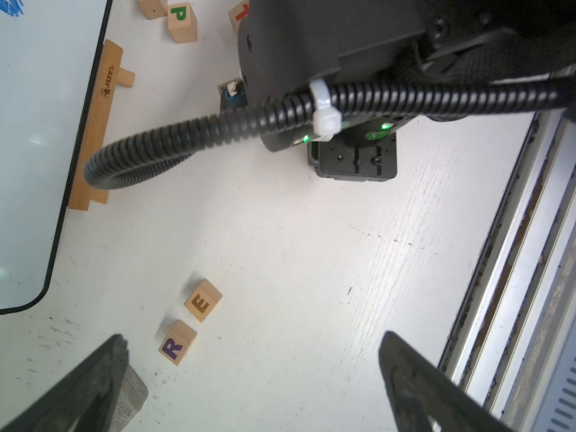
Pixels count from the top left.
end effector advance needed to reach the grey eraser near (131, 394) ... 11.5 centimeters
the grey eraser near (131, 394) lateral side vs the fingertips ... left
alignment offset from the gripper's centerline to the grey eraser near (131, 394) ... left: 15.0 centimeters, then down: 24.8 centimeters
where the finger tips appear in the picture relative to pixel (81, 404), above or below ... above
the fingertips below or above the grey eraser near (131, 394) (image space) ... above
